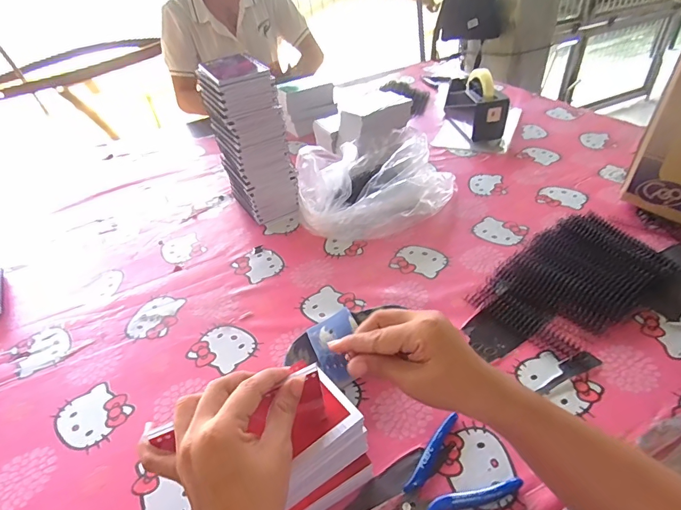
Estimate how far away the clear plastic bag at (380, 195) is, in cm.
76.4
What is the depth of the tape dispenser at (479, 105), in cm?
97.7
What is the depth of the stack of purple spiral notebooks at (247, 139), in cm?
72.1
